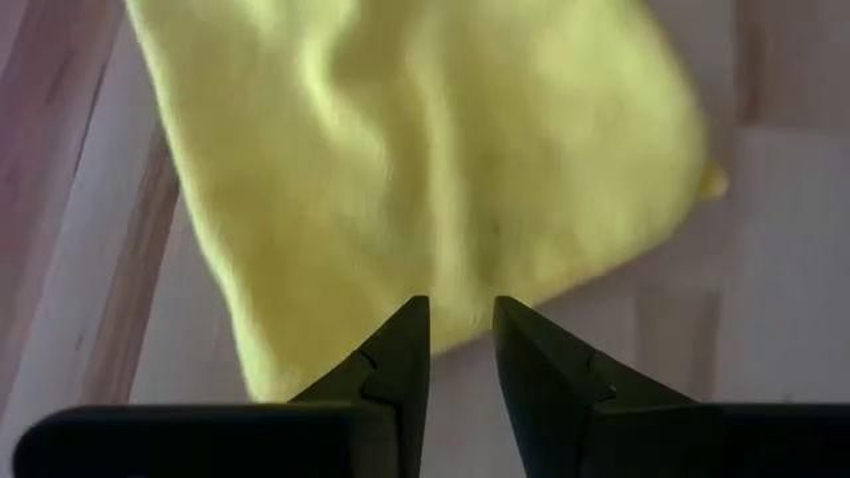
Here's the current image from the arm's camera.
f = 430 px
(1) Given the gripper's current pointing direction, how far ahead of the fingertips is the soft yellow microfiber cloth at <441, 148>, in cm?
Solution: 6.0 cm more.
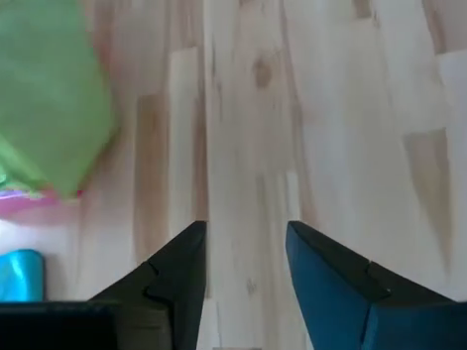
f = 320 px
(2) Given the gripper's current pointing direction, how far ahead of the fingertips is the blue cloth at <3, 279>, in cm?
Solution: 20.8 cm more.
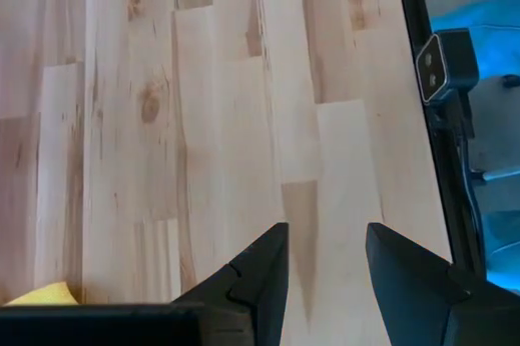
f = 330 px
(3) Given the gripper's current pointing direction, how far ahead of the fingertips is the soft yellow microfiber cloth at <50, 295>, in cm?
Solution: 11.8 cm more.
